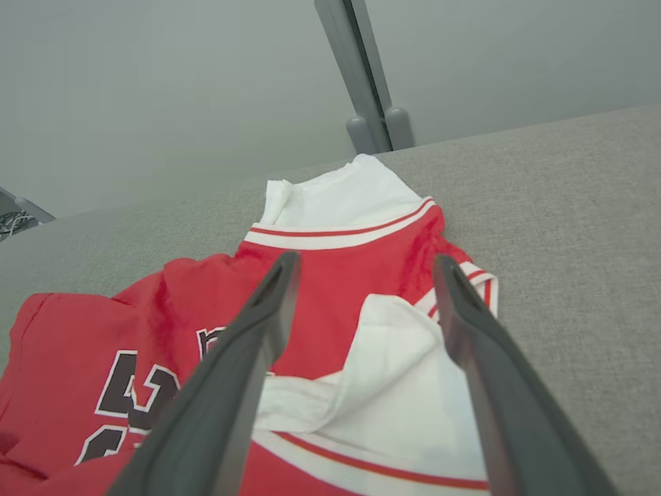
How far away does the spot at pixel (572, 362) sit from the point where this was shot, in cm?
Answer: 15.6
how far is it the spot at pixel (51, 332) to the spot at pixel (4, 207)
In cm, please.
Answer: 191.3
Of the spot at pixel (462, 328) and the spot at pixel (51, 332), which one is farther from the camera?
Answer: spot at pixel (51, 332)
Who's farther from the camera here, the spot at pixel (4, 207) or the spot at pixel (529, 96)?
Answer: spot at pixel (4, 207)
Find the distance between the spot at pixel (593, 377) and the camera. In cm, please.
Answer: 14.9
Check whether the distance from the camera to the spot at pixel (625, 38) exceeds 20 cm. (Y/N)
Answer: Y
